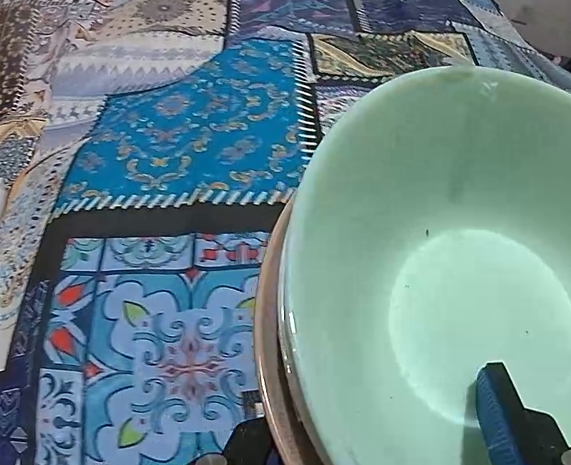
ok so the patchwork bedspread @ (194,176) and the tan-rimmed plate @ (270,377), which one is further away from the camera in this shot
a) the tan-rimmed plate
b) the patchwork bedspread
b) the patchwork bedspread

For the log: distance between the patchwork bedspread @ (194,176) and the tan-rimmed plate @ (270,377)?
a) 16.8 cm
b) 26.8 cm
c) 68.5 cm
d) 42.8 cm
b) 26.8 cm

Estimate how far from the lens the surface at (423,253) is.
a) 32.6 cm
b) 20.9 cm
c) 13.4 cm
c) 13.4 cm

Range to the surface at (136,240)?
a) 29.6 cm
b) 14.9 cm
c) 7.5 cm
a) 29.6 cm

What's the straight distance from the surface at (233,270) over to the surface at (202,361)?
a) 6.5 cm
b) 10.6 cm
a) 6.5 cm

